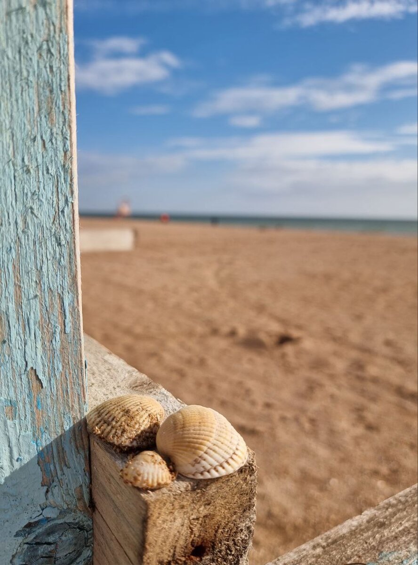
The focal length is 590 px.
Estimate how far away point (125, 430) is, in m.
0.23
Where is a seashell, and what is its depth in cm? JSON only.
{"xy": [201, 443], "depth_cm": 23.0}
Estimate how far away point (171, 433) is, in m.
0.23
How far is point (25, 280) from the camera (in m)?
0.23
